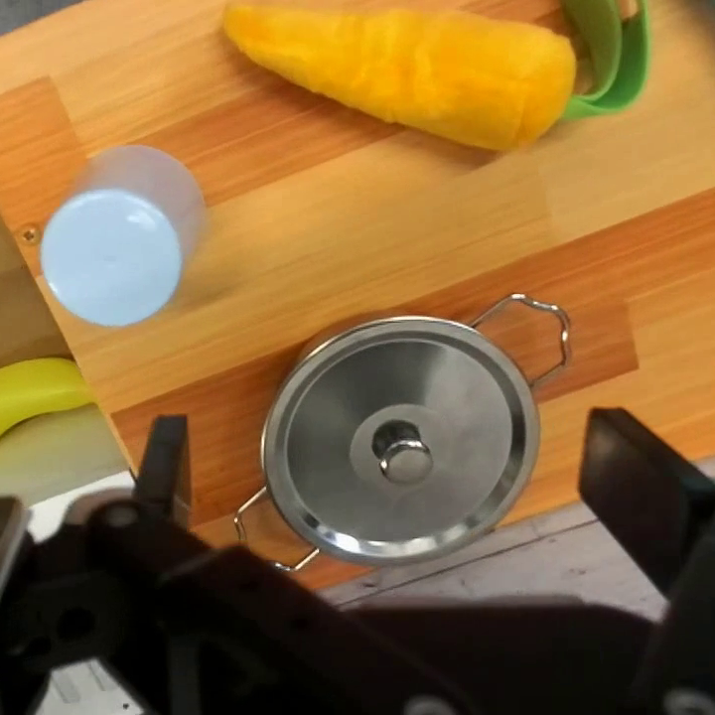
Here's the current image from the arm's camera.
which one closer to camera, the fuzzy orange plush carrot or the lid at (400, 438)?

fuzzy orange plush carrot

How broad is the lid at (400, 438)? Give it in inches. Number only.

4.0

In three-dimensional space, how far apart are the fuzzy orange plush carrot at (462, 75) and the lid at (400, 438)? Give it in inches. Number only.

5.2

